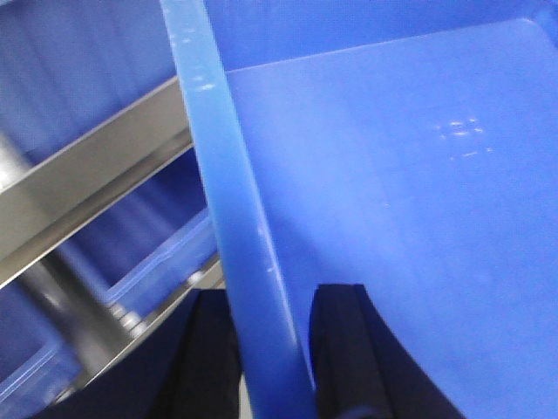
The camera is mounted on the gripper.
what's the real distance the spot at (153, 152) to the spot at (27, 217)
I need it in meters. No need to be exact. 0.14 meters
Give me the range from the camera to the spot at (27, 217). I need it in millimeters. 403 millimeters
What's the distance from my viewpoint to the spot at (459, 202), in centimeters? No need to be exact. 30 centimeters
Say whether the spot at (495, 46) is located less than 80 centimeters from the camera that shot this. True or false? true
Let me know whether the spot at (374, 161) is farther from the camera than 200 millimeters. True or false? true
